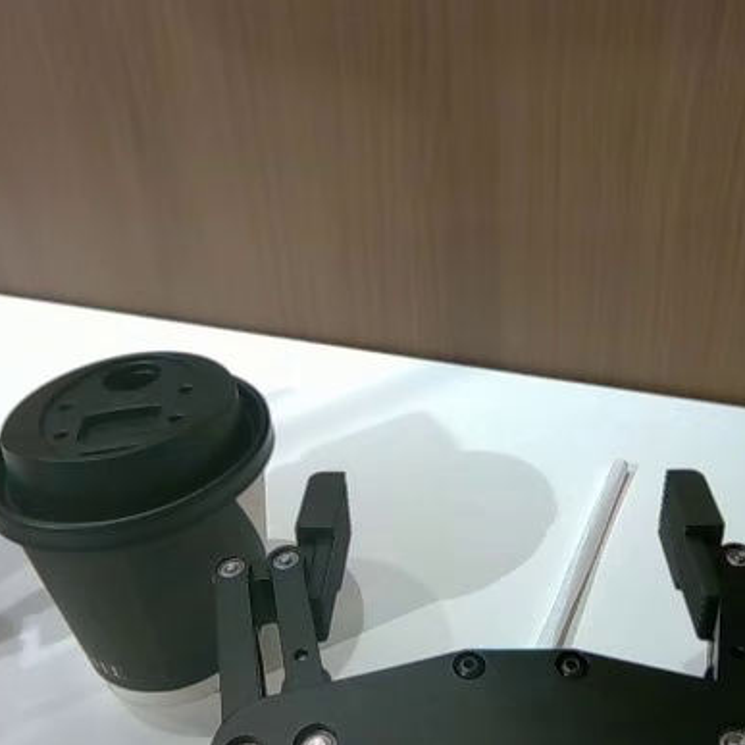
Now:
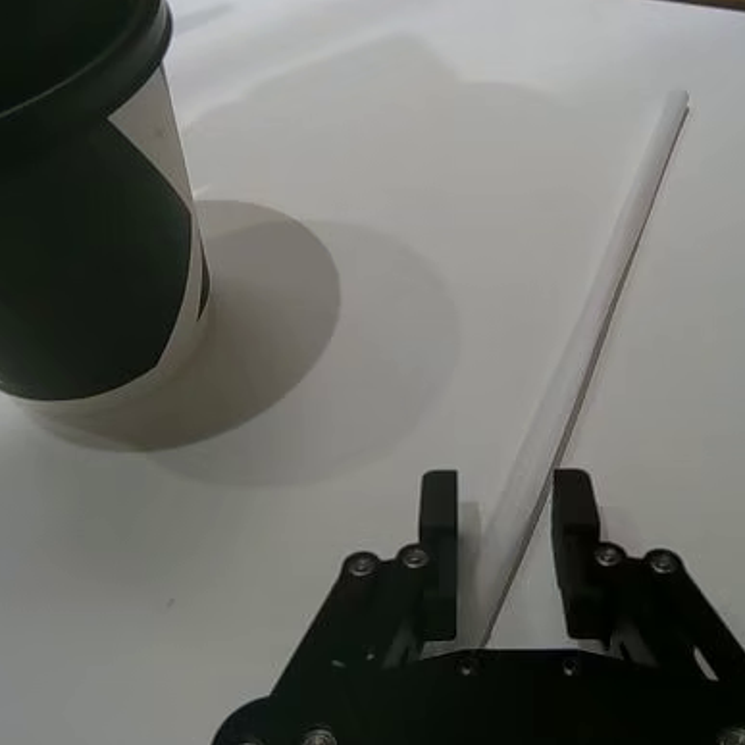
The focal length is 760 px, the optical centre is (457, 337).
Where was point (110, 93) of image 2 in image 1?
[240, 484]
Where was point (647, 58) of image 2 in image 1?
[600, 432]
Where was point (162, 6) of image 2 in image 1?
[270, 426]
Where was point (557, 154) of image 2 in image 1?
[530, 507]
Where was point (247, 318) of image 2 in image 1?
hidden
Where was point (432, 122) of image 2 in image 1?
[437, 480]
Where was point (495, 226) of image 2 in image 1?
[482, 562]
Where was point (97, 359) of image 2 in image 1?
[190, 658]
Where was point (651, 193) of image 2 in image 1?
[600, 538]
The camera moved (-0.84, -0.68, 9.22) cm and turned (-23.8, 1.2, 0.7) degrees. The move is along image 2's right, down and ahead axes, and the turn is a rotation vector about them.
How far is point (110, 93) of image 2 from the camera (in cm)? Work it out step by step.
In image 1: (240, 484)
Lens distortion: small
Without the rotation = (240, 484) rotated by (23.8, -1.2, -0.7) degrees = (221, 166)
Parallax in x = 221 − 110 = 111 px
Pixels from centre = 221 − 457 = -236 px
Depth = (focal length × move right − pixels from centre × move ahead) ÷ parallax = (760 × (-0.84) − (-236) × 9.22) ÷ 111 = (-638.4 − (-2175.92)) ÷ 111 = 1537.52 ÷ 111 = 13.9 cm
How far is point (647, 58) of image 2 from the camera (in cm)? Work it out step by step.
In image 1: (600, 432)
Lens distortion: small
Without the rotation = (600, 432) rotated by (23.8, -1.2, -0.7) degrees = (587, 108)
Parallax in x = 587 − 647 = -60 px
Pixels from centre = 587 − 457 = 130 px
Depth = (focal length × move right − pixels from centre × move ahead) ÷ parallax = (760 × (-0.84) − 130 × 9.22) ÷ (-60) = (-638.4 − 1198.6) ÷ (-60) = -1837 ÷ (-60) = 30.6 cm
